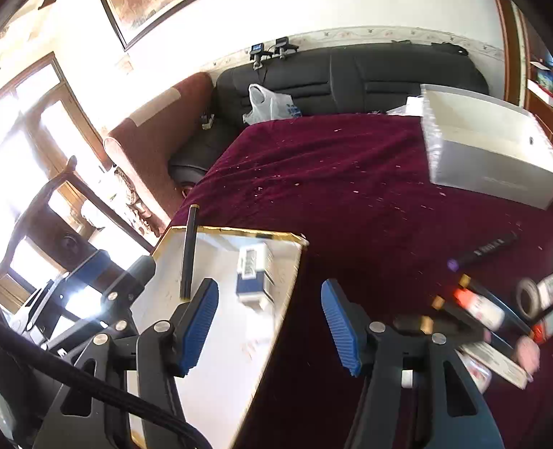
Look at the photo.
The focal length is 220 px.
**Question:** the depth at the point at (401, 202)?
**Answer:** about 11.6 inches

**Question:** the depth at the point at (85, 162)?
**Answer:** about 81.8 inches

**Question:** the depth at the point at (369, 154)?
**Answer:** about 14.9 inches

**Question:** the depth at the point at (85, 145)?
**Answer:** about 79.7 inches

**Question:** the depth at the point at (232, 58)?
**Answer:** about 51.2 inches

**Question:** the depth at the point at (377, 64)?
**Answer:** about 35.9 inches

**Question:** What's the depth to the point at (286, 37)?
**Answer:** about 42.0 inches

